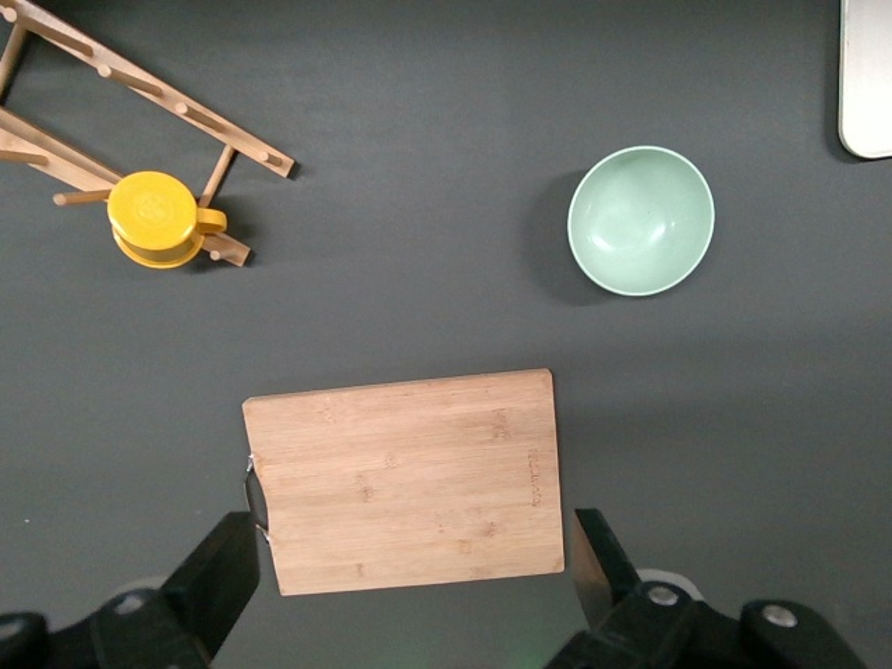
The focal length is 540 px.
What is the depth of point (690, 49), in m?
0.514
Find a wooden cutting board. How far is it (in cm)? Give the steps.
Location: (420, 481)
Endpoints: (265, 497), (556, 470)
Span in pixels = √((556 − 265)² + (497 − 470)²) = 292 px
Real span ≈ 32.3 cm
Distance from the camera = focal length × real span / span in pixels = 540 × 32.3 / 292 = 59.7 cm
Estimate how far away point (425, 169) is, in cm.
53.8
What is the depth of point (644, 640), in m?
0.090
